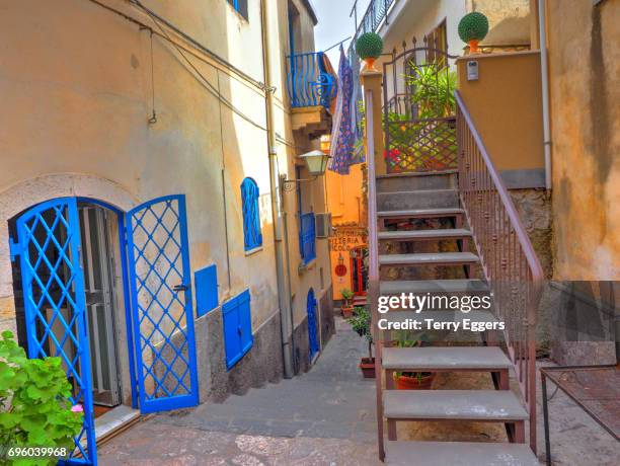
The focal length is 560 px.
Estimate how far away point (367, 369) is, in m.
9.805
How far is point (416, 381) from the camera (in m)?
5.066
